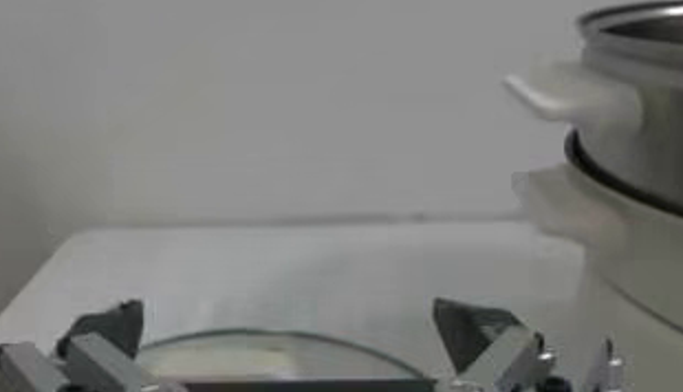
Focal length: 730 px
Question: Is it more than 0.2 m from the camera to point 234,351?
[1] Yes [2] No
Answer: 1

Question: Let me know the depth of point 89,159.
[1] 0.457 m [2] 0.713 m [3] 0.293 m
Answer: 2

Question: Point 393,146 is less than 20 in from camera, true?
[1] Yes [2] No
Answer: 2

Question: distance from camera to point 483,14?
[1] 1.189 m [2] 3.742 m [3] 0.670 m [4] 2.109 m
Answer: 3

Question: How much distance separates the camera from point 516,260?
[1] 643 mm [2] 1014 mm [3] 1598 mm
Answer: 1

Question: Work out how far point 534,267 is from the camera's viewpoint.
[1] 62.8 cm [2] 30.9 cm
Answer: 1

